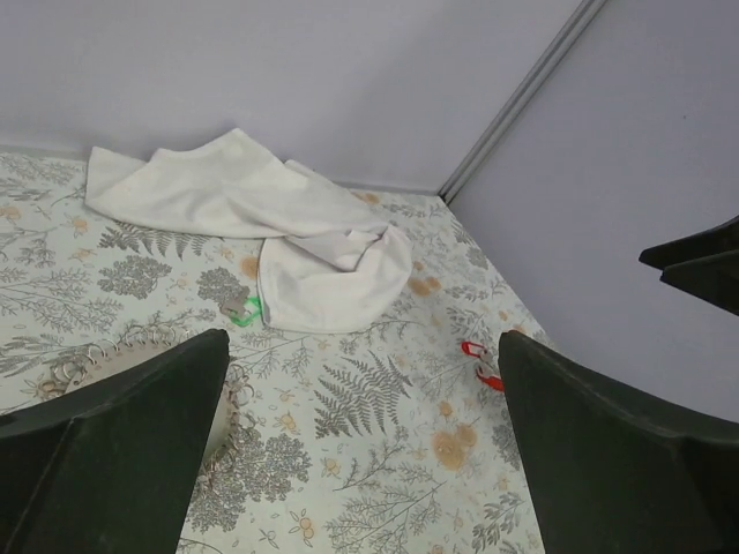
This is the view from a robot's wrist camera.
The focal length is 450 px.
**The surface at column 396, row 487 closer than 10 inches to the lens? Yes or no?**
no

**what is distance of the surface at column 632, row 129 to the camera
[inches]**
29.4 inches.

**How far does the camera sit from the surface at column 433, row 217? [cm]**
It's roughly 89.4 centimeters from the lens.

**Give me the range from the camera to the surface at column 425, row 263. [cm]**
Somewhere near 76.2 centimeters.

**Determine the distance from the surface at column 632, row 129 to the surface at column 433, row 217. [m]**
About 0.371 meters.

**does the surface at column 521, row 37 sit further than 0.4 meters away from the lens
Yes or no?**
yes

